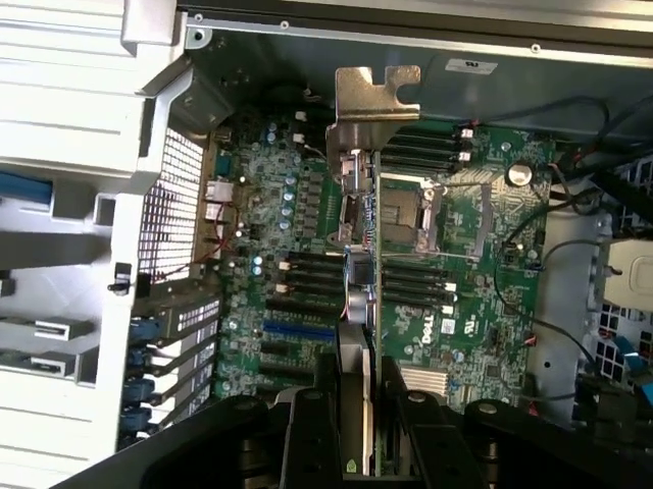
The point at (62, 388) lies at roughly 41.4 cm from the camera.
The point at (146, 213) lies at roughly 24.5 cm from the camera.
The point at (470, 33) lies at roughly 21.7 cm from the camera.
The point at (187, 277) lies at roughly 33.4 cm from the camera.
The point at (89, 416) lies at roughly 41.3 cm from the camera.
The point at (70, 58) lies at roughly 40.8 cm from the camera.
